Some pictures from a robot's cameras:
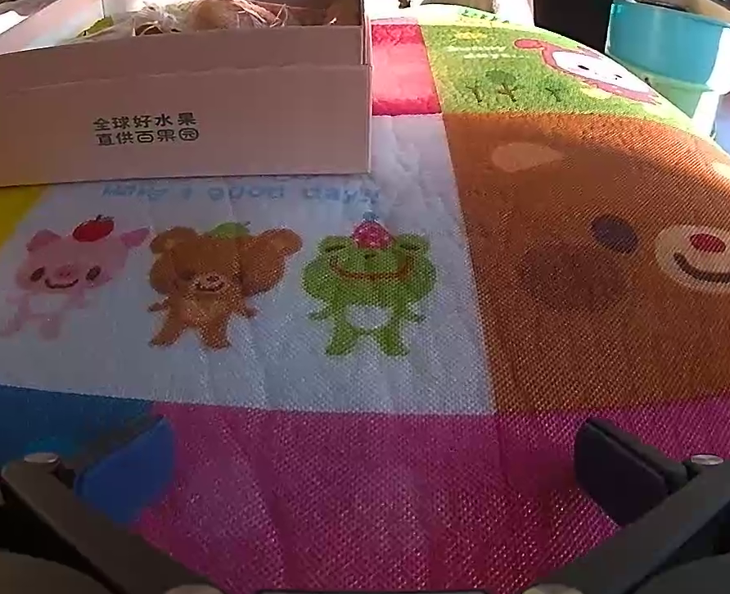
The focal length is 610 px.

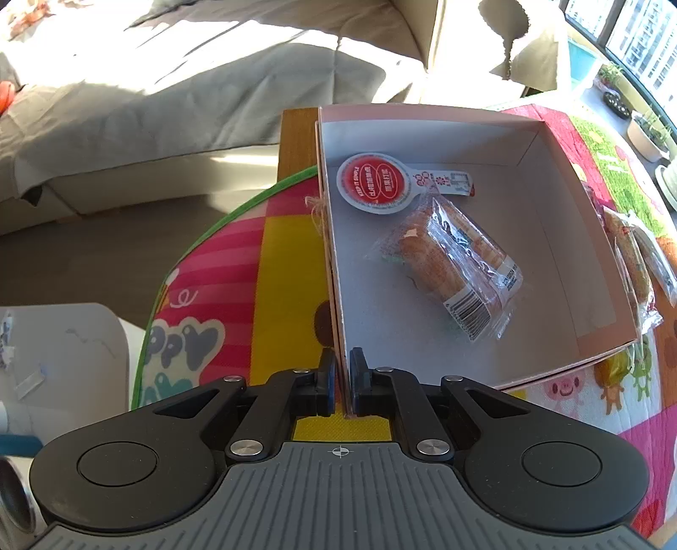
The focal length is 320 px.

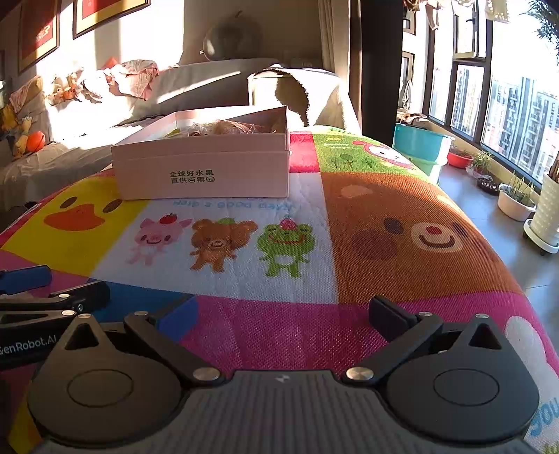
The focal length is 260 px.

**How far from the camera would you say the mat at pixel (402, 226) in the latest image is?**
The depth is 0.213 m.

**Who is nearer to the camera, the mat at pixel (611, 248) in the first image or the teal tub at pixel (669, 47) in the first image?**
The mat sits closer.

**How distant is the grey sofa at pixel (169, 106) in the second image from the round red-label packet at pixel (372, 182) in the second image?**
Estimated: 0.556 m.

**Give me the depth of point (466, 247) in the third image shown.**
Around 0.188 m.

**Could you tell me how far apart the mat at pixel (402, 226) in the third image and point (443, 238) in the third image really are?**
Estimated: 0.040 m.

